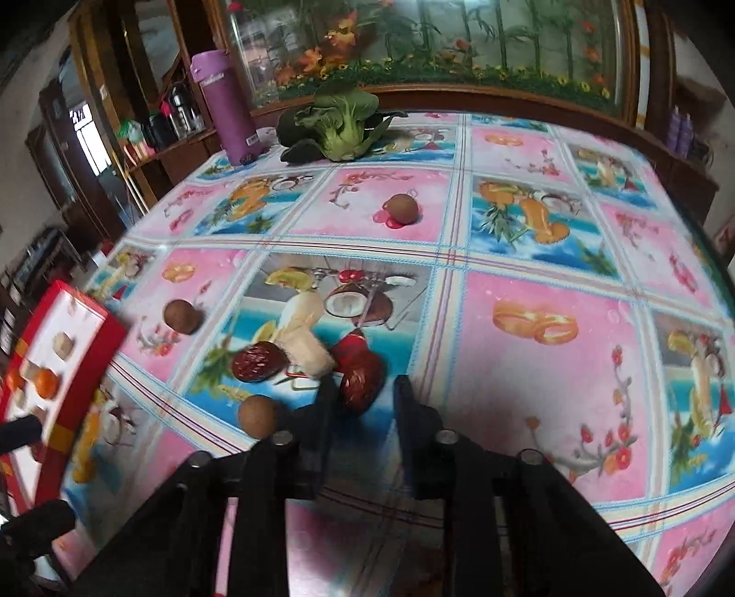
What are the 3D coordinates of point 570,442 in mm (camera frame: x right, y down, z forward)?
(95, 61, 94)

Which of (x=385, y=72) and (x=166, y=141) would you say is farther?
(x=166, y=141)

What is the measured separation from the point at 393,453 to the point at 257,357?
8.0cm

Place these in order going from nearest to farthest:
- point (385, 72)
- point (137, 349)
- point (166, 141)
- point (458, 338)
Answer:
point (458, 338), point (137, 349), point (385, 72), point (166, 141)

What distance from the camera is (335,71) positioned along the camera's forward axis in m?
0.88

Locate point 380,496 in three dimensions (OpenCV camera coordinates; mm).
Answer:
(7, 77, 99)

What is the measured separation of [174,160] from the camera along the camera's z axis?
114.7 cm

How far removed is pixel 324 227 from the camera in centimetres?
22.0

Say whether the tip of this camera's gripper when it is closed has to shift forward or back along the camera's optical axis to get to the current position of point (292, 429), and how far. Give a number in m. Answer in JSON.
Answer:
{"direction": "back", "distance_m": 0.046}

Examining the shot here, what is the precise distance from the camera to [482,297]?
153 millimetres

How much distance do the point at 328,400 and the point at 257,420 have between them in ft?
0.13

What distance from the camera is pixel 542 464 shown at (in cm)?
6.0

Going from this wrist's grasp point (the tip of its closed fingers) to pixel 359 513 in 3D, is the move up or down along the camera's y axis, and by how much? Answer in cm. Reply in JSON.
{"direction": "down", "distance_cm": 4.7}

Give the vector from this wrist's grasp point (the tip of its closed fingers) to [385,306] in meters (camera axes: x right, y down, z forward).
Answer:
(0.011, -0.039, 0.031)

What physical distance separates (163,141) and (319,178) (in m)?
1.58

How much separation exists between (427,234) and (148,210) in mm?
2230

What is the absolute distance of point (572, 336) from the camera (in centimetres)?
12.6

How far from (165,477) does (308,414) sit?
11.0 cm

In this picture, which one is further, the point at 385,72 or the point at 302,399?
the point at 385,72

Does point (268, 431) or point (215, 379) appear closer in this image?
point (268, 431)

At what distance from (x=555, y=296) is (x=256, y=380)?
179 mm

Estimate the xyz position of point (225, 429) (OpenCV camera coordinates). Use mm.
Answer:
(-72, 62, 126)

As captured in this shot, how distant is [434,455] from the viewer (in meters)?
0.07

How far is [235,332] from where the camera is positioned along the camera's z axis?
16.6cm

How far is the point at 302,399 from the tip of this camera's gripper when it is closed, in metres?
0.03

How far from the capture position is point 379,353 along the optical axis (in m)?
0.14

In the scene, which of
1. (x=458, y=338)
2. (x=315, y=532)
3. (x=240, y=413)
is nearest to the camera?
(x=315, y=532)
